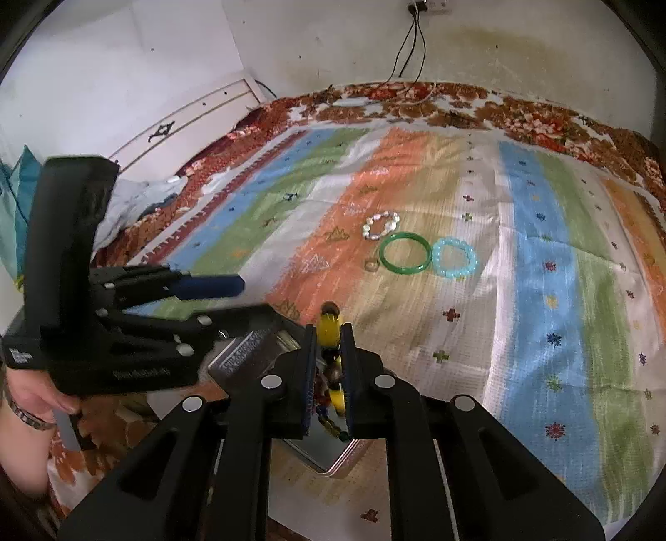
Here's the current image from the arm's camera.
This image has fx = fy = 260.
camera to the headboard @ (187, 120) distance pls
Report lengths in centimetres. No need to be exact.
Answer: 85
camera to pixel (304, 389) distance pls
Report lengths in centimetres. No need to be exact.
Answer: 8
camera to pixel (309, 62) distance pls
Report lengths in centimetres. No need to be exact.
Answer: 91
